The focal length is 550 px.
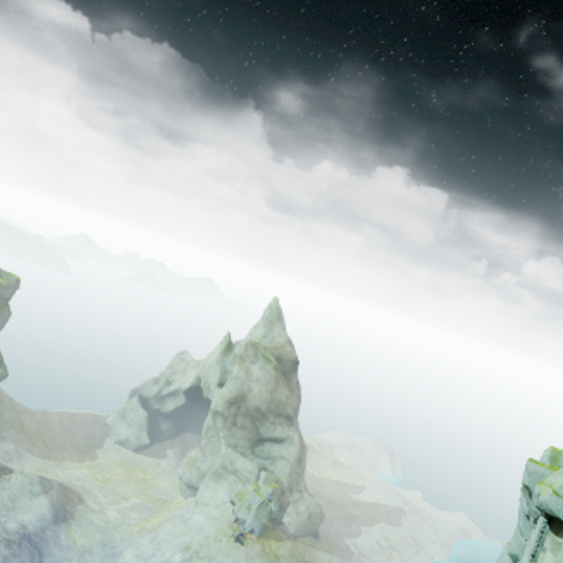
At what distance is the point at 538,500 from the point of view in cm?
3173

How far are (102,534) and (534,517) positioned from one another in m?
48.5

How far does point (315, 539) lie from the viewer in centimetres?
7287

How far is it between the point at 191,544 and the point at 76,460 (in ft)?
89.5

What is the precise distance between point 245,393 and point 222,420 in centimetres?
474

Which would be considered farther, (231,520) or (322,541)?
(322,541)

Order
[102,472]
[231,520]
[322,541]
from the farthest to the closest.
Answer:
[102,472]
[322,541]
[231,520]

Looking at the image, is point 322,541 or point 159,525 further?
point 322,541

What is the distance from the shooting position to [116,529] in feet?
210

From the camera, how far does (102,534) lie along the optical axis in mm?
62556

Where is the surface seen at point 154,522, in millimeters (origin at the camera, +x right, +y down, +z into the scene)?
(-15363, 29828, 66520)

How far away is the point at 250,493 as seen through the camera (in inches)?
2615

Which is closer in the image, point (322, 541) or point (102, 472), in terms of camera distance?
point (322, 541)

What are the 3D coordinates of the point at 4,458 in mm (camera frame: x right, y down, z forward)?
(-34343, 22621, 70178)

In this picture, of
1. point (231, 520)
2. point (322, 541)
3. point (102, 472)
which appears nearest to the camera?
point (231, 520)

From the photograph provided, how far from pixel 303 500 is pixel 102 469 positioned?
29886mm

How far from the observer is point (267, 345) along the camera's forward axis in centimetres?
7780

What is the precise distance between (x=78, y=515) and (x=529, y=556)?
170 feet

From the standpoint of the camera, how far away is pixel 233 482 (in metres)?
69.8

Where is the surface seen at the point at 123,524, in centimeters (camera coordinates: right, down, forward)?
(-1896, 2977, 6619)

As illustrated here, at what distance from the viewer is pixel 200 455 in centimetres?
7556

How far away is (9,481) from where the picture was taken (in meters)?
61.0

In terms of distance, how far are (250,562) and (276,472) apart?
1363 cm
